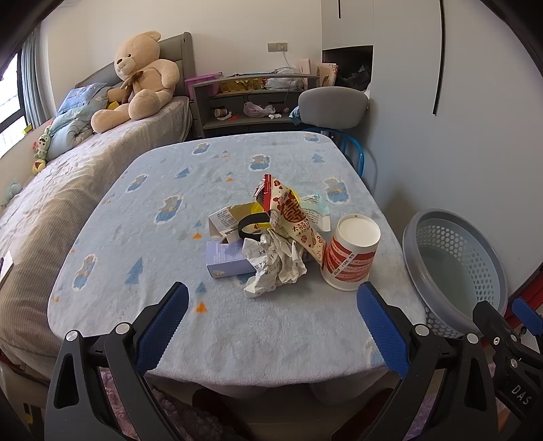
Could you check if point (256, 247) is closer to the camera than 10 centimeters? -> no
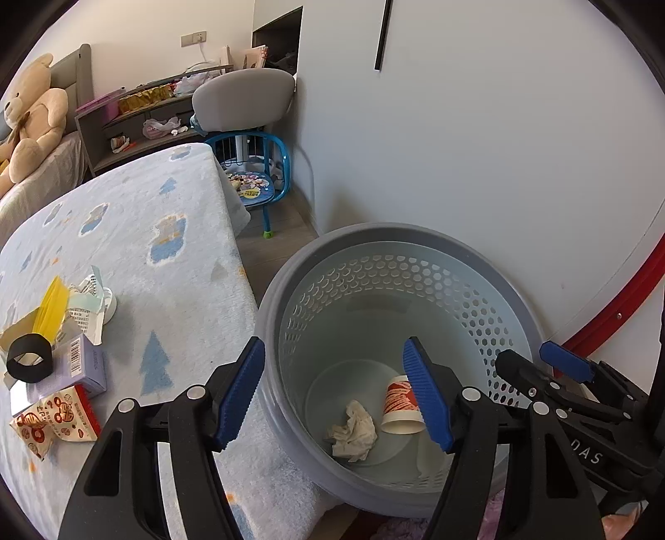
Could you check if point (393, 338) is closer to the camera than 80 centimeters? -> yes
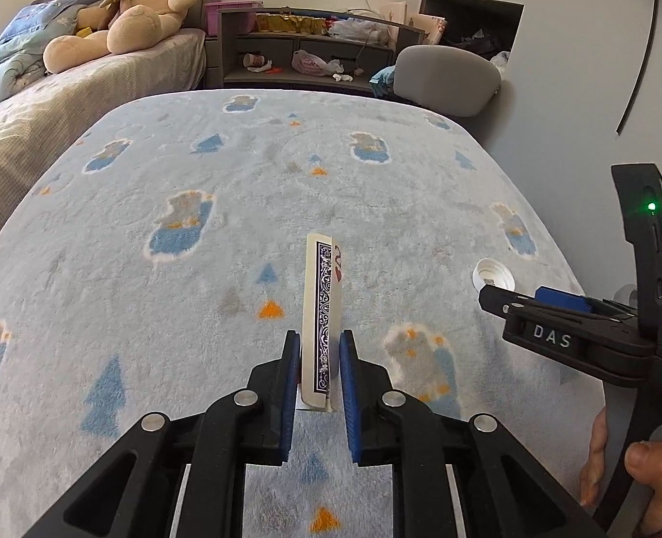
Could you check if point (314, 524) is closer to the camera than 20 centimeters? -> yes
